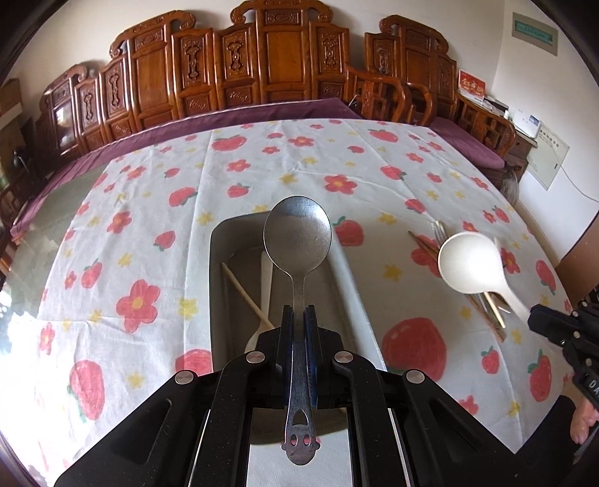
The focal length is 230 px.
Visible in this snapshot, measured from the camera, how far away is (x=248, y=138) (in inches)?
18.45

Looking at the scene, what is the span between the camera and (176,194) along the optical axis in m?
0.345

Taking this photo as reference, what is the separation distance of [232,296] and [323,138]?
40.4 centimetres

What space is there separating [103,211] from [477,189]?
800mm

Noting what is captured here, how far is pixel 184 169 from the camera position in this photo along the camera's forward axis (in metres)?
0.394

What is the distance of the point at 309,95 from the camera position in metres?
0.997

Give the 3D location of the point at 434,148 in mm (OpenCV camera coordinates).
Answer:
(365, -286, 495)

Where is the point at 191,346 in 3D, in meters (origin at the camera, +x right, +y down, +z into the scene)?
(-0.108, 0.092, 0.201)

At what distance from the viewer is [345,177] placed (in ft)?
1.226

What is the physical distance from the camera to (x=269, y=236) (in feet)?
0.487

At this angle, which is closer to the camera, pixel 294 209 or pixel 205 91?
pixel 294 209

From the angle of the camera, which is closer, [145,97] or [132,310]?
[132,310]

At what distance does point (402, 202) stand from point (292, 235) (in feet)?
0.880

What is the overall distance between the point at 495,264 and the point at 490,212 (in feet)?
1.100

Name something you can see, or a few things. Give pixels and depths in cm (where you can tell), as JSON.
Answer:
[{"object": "white spoon", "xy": [265, 289], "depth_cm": 23.5}, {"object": "wooden chopstick", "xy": [245, 294], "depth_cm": 22.2}, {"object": "metal spoon", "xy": [298, 232], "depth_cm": 14.6}, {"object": "grey tray", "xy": [217, 285]}]

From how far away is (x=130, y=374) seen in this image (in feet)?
0.565

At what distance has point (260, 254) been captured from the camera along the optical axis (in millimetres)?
266

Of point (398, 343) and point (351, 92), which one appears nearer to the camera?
point (398, 343)
